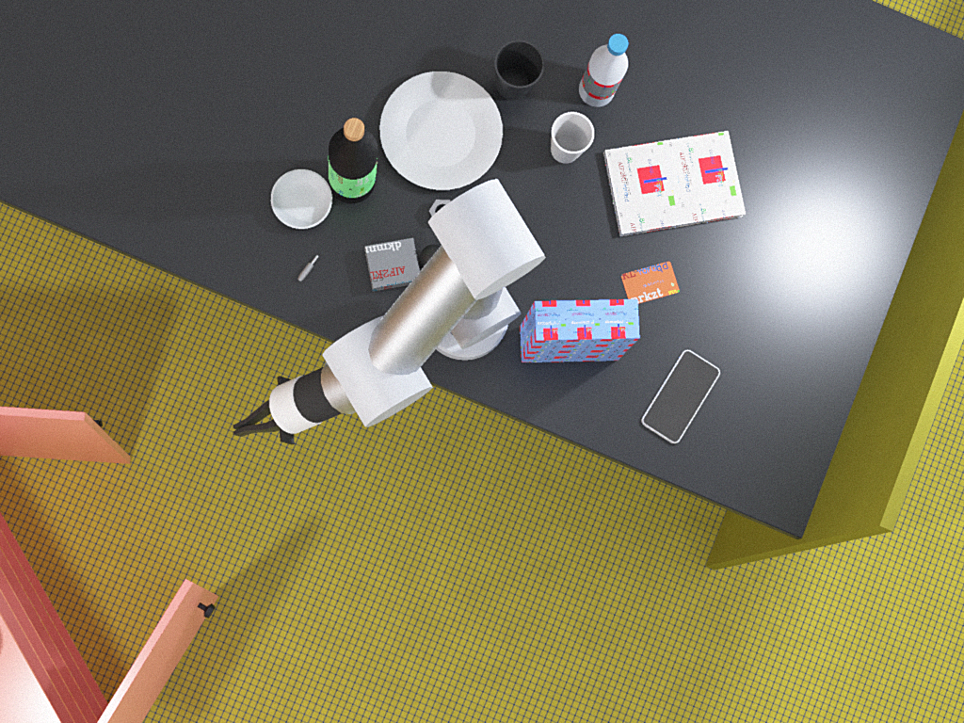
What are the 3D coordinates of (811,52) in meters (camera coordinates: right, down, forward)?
(0.557, -0.524, 3.026)

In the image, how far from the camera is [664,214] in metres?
2.939

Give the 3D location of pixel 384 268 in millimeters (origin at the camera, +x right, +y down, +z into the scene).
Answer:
(-157, -149, 2878)

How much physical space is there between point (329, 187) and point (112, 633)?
44.03 inches

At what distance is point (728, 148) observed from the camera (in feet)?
9.733

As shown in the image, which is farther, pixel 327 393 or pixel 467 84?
pixel 467 84

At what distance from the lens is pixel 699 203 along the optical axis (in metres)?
2.947

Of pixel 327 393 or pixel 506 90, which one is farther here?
pixel 506 90

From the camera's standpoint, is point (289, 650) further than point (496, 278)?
Yes

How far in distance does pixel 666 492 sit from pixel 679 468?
75.1 centimetres

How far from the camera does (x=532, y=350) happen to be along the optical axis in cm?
278.4

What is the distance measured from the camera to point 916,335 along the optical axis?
2.707 meters

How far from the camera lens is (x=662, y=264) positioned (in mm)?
2944

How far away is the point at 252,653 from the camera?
3.514 m

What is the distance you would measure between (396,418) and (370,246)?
79.1 cm

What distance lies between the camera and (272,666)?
3513 mm

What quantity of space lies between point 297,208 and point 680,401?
0.696 metres
